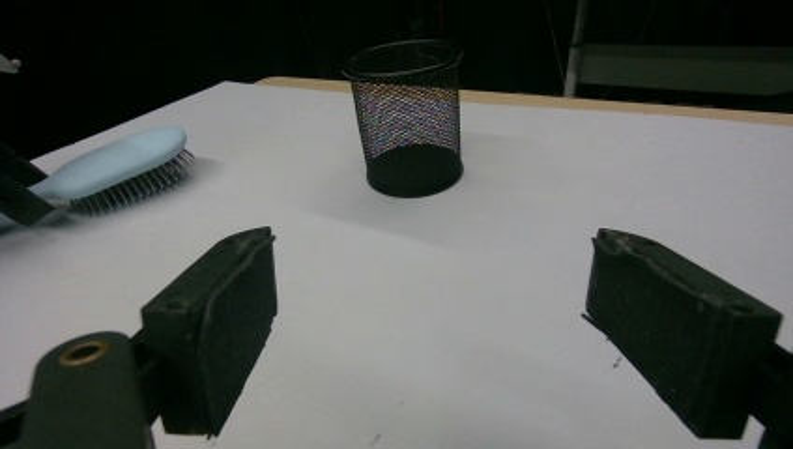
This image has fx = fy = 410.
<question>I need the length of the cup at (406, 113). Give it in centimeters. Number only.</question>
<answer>13</answer>
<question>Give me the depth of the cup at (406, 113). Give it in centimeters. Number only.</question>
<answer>28</answer>
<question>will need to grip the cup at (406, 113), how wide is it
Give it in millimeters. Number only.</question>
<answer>76</answer>
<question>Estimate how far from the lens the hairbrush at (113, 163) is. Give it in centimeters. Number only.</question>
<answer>35</answer>
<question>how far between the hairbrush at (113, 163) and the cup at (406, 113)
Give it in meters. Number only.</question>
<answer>0.26</answer>
